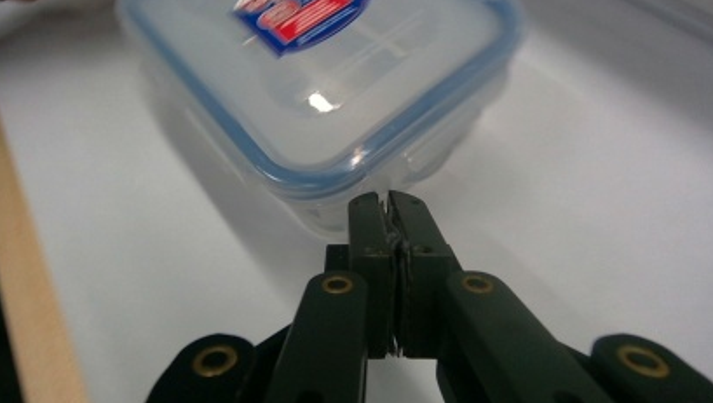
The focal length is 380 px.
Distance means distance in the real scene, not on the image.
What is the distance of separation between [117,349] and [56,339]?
0.03 meters

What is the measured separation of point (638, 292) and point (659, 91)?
0.08m

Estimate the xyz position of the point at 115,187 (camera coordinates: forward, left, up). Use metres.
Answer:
(0.161, 0.103, 0.006)

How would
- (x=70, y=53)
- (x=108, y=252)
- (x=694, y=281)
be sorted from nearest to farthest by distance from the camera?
(x=694, y=281), (x=108, y=252), (x=70, y=53)

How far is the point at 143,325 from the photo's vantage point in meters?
0.14

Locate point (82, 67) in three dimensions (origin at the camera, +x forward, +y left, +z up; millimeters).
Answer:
(194, 143, 70)

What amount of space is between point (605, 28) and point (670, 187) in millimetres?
78

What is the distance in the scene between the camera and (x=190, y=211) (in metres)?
0.15

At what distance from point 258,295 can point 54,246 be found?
0.09 metres

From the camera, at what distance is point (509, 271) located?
0.414 ft

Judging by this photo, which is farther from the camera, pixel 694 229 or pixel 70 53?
pixel 70 53

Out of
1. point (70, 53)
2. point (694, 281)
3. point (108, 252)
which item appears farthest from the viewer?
point (70, 53)

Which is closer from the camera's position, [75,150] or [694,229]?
[694,229]

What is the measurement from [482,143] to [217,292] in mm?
115

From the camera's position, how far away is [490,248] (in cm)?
13.0

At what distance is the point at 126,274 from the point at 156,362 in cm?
3.7

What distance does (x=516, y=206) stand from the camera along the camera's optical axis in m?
0.14

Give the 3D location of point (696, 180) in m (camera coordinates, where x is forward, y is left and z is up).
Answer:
(0.132, -0.118, 0.007)

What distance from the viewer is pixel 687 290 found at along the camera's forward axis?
0.12 metres

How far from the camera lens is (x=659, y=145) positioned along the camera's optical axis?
5.48 inches

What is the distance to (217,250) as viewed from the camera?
144 millimetres

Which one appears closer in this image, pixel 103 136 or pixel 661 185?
pixel 661 185

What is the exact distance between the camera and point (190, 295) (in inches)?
5.42
